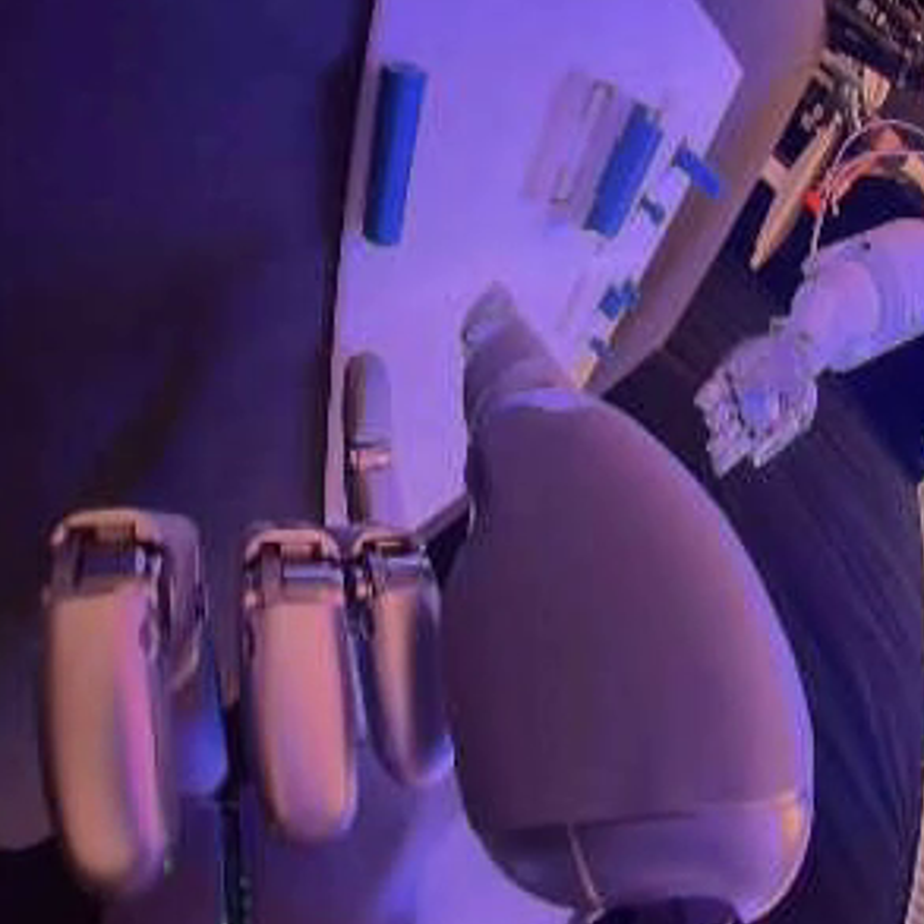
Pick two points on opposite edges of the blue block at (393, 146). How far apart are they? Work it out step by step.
True size ≈ 4.8 cm
Opposite edges: (382, 245), (404, 63)
Apparent size = √((404 − 382)² + (245 − 63)²) = 183 px
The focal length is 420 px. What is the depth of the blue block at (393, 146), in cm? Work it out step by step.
Distance from the camera = focal length × true size ÷ apparent size = 420 × 4.8 ÷ 183 = 11.0 cm
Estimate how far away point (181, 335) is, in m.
0.122
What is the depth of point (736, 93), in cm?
28.4
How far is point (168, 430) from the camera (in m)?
0.141
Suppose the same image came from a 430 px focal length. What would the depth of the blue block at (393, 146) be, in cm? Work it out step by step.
Distance from the camera = focal length × true size ÷ apparent size = 430 × 4.8 ÷ 183 = 11.3 cm
